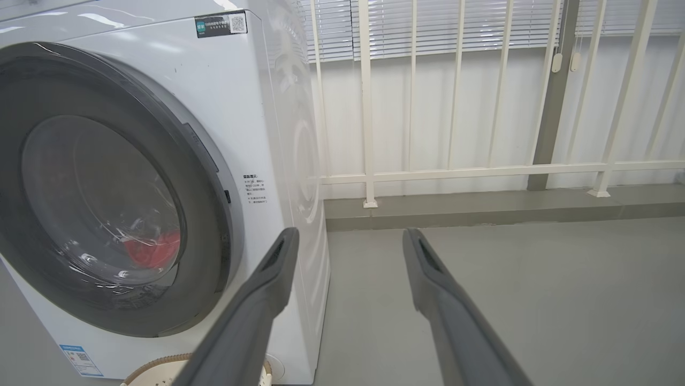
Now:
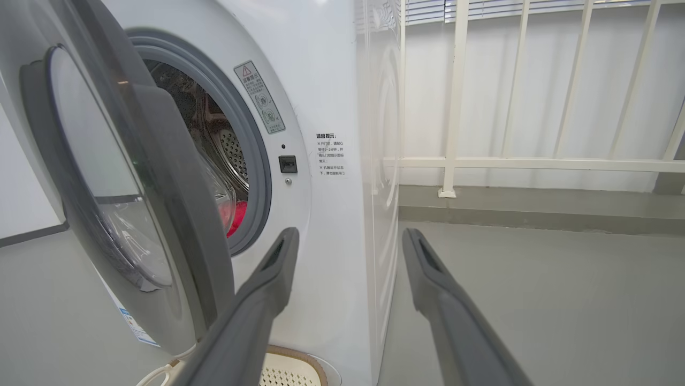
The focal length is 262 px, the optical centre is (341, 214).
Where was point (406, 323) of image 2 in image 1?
[340, 317]
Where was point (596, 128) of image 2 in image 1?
[477, 143]
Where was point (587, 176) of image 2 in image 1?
[477, 180]
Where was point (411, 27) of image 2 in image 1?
[327, 63]
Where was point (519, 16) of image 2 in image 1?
[410, 57]
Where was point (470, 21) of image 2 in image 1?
[372, 60]
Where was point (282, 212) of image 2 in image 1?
hidden
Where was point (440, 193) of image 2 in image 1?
[364, 204]
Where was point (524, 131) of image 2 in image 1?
[425, 148]
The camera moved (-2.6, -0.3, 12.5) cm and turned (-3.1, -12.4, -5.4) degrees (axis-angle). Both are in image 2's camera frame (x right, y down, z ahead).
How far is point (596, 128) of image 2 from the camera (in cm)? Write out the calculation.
Match in image 1: (477, 143)
Lens distortion: too large to triangulate
Depth ≈ 103.7 cm
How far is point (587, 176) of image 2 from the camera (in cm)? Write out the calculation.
Match in image 1: (477, 180)
Lens distortion: too large to triangulate
Depth ≈ 115.3 cm
